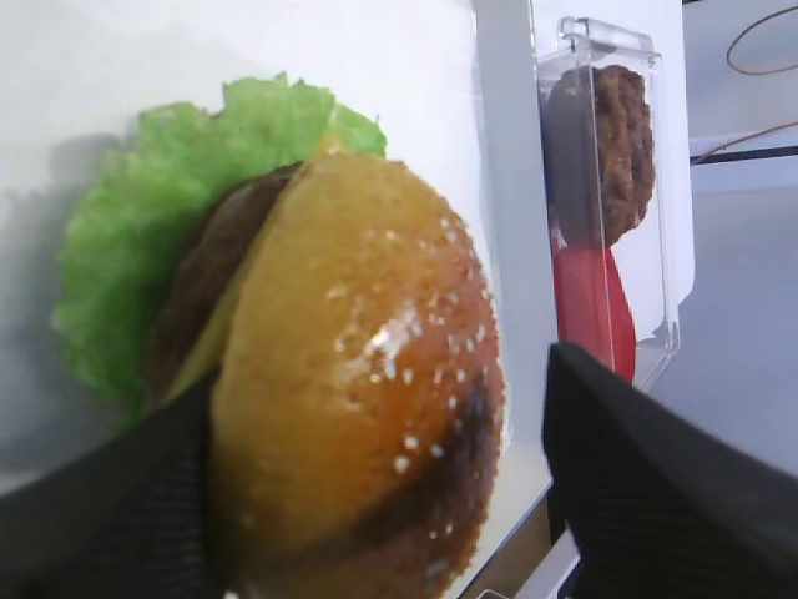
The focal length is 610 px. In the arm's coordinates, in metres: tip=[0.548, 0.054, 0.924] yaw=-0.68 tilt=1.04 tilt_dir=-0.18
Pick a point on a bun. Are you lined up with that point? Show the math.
Bun: pixel (358, 398)
Where the gripper would land if it went straight down: (405, 411)
Gap right in the image ≈ -0.030 m
Gap up in the image ≈ 0.007 m
Image right, in the arm's axes = (cos(yaw), sin(yaw)) = (cos(-0.68), sin(-0.68)) = (0.778, -0.629)
Image up, in the arm's axes = (-sin(yaw), cos(yaw)) = (0.629, 0.778)
Move = gap right · image right + gap up · image up = -0.030 · (0.778, -0.629) + 0.007 · (0.629, 0.778) = (-0.019, 0.024) m
New position = tip + move = (0.548, 0.054) + (-0.019, 0.024) = (0.529, 0.078) m
Distance to move = √((-0.019)² + 0.024²) = 0.031 m
Lined up (within 0.02 m)? 0.031 ≥ 0.02, so no
